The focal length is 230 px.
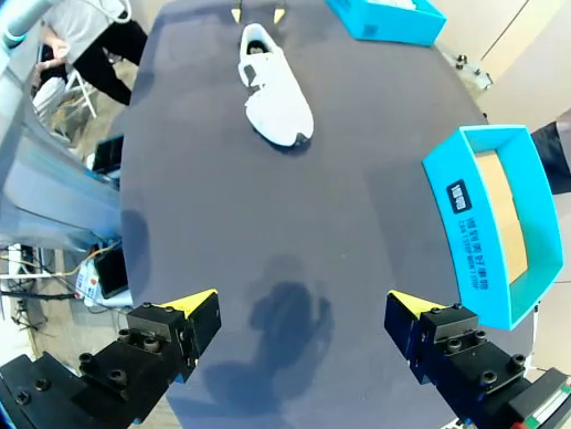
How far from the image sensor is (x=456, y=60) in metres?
1.542

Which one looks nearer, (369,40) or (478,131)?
(478,131)

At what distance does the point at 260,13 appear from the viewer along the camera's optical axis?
54.0 centimetres

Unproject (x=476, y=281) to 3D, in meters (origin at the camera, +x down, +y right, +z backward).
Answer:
(0.128, 0.352, -0.311)

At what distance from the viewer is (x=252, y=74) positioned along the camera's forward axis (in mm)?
426

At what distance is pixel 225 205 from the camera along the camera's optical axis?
40.7 centimetres

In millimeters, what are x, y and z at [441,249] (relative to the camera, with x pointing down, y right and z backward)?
(72, 309, -386)

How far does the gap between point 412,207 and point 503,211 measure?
0.300 metres

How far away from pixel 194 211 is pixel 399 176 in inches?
15.65

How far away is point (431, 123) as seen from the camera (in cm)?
44.8

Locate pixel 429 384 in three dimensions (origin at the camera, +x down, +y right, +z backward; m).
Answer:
(0.366, 0.295, -0.324)

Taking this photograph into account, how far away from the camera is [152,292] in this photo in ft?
1.222

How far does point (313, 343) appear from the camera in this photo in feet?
1.167

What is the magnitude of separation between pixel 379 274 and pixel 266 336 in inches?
8.85

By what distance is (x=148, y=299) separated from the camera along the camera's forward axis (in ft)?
1.214

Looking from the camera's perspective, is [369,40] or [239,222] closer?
[239,222]

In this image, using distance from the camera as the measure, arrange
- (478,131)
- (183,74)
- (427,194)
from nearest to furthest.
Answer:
1. (478,131)
2. (427,194)
3. (183,74)

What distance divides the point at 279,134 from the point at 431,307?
1.228 ft

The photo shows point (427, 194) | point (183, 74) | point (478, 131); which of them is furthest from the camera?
point (183, 74)

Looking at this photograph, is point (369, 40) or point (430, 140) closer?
point (430, 140)

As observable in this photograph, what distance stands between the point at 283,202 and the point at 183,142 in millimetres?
247

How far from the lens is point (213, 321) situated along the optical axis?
103 millimetres

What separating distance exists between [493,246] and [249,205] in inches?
16.90
